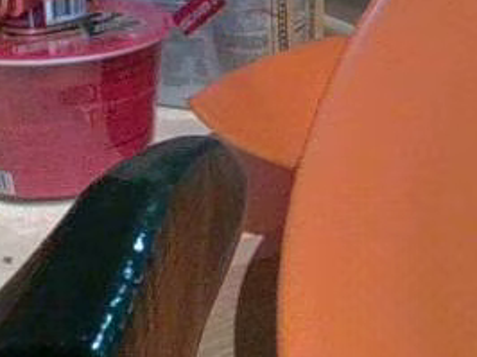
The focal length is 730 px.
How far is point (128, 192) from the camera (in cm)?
7.7
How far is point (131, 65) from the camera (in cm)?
38.8
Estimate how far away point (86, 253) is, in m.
0.068
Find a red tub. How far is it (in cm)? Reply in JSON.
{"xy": [49, 108], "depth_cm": 36.8}
